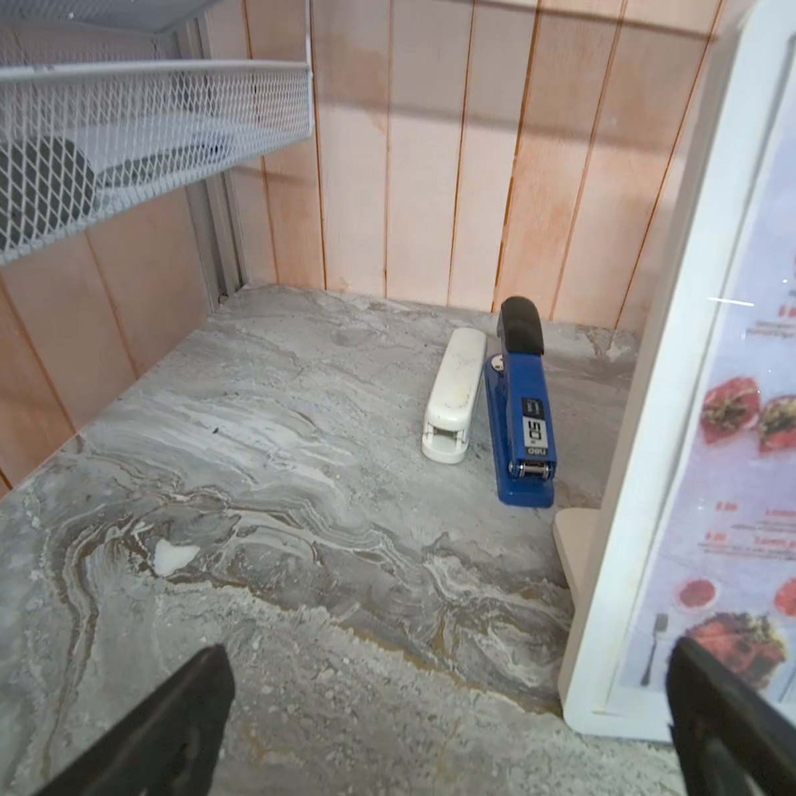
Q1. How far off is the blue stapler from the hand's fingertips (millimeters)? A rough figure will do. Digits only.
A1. 167

